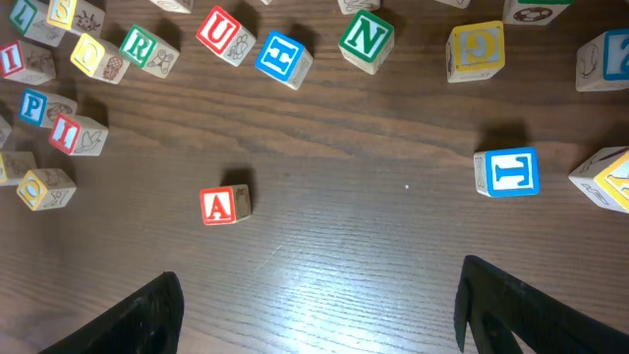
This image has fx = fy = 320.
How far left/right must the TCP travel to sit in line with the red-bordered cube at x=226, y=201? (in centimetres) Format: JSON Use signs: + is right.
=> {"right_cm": -6.8}
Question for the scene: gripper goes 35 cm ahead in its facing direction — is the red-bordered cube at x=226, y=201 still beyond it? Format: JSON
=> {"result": false}
